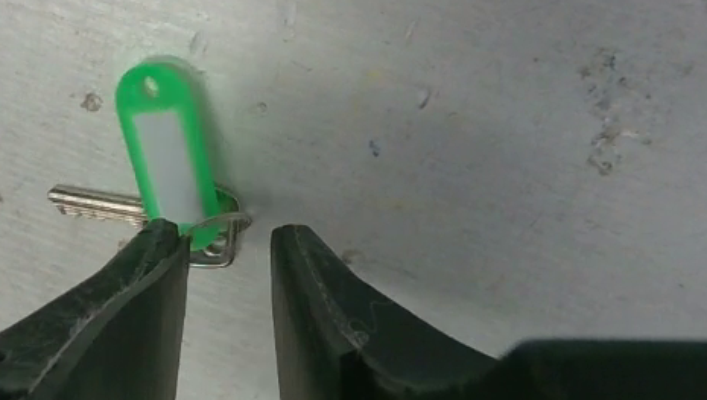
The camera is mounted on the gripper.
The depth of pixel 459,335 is 185 millimetres.
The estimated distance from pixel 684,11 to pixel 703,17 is 4 millimetres.
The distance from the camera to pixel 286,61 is 152 millimetres.
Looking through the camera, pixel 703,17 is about 145 millimetres away.
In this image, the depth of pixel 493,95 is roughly 154 millimetres.
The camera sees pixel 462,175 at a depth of 163 millimetres.
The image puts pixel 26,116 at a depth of 160 millimetres.
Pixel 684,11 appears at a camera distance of 145 millimetres.
